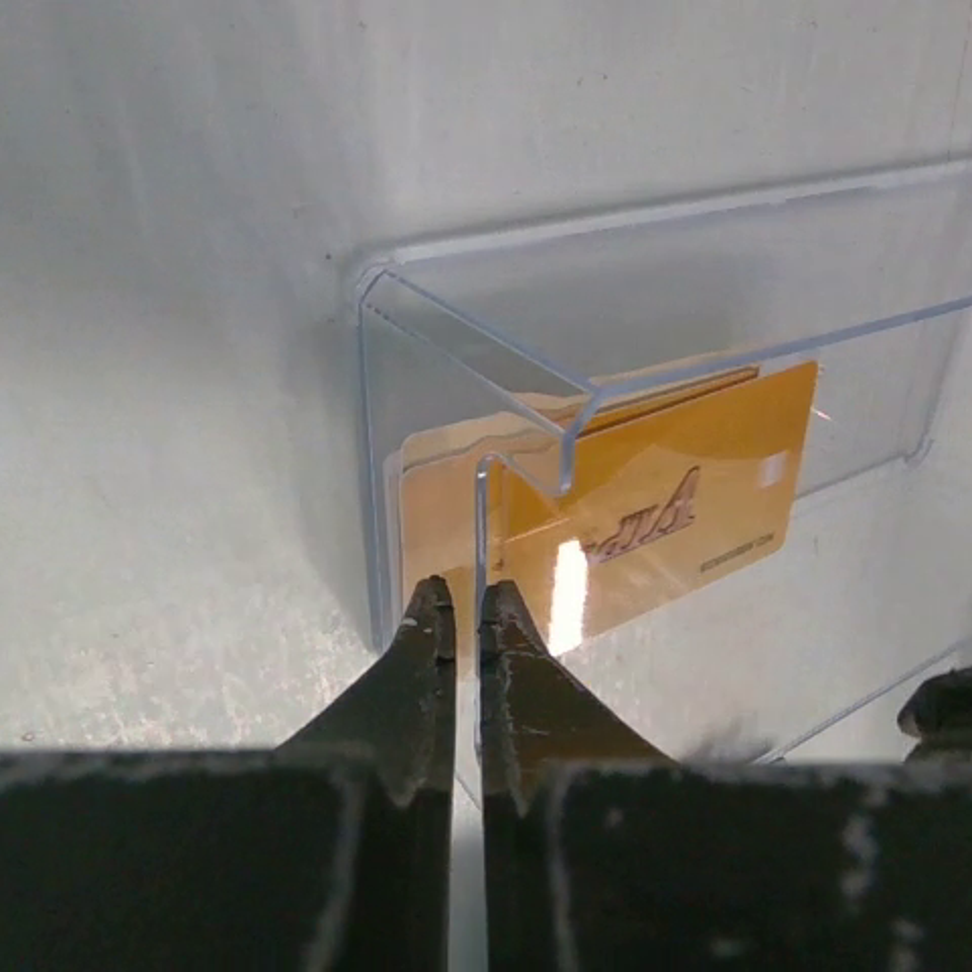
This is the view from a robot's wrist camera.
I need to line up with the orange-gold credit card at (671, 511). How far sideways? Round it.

4 centimetres right

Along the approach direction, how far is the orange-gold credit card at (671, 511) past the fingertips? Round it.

3 centimetres

